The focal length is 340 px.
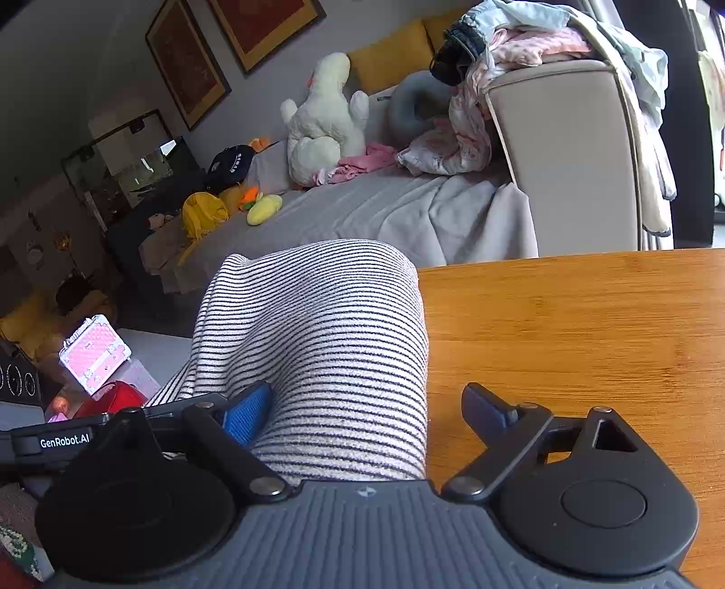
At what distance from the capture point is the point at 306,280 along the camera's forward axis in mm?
200

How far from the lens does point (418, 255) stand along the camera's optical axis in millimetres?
736

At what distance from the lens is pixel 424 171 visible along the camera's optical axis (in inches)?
30.27

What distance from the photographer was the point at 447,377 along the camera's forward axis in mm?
182

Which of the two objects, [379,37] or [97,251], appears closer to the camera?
[379,37]

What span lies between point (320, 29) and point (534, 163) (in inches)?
56.09

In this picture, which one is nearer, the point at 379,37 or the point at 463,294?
the point at 463,294

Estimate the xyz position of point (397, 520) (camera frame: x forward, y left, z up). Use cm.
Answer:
(4.8, -0.5, -3.5)

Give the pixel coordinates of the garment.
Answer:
(326, 345)

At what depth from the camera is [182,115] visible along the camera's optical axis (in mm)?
2111

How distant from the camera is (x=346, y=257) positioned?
209 millimetres

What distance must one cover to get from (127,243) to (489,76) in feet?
7.931

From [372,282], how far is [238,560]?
0.151 meters

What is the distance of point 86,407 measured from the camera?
19.33 inches

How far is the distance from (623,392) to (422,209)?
61.8 centimetres

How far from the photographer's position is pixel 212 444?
0.068 metres

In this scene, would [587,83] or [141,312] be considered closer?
[587,83]

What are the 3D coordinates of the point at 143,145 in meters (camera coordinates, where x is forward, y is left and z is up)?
(2.192, 1.907, 1.390)
